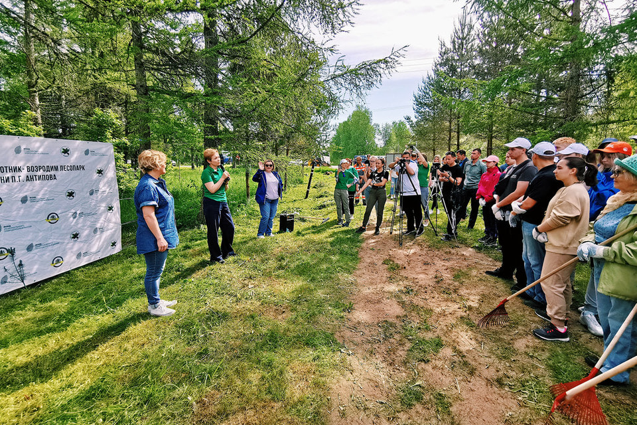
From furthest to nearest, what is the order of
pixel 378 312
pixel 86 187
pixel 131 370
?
pixel 86 187 > pixel 378 312 > pixel 131 370

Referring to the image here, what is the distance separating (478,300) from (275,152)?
1129 centimetres

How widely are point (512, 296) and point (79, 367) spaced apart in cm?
503

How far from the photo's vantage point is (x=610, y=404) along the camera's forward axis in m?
2.20

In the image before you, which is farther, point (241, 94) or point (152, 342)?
point (241, 94)

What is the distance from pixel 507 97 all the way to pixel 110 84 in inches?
571

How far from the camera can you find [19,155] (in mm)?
3941

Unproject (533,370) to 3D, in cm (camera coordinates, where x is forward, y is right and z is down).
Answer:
(261, 229, 168)

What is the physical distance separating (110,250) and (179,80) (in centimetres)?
489

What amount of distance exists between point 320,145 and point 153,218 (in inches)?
232

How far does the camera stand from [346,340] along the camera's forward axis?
10.3 feet

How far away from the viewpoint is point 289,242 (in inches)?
263

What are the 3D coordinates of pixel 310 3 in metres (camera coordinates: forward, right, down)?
(6.85, -0.21, -5.85)

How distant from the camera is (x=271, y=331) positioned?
3281 millimetres

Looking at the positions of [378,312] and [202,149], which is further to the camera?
[202,149]

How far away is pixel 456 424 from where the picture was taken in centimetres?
210

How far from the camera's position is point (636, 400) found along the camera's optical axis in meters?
2.22

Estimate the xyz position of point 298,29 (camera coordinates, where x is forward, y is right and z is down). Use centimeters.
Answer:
(734, -59, -549)

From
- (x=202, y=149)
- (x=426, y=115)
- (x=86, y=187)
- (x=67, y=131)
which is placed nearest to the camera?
(x=86, y=187)

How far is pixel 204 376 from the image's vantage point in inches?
102

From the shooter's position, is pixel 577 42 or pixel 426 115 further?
pixel 426 115

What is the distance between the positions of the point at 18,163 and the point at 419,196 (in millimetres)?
8041

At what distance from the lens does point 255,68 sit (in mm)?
6426
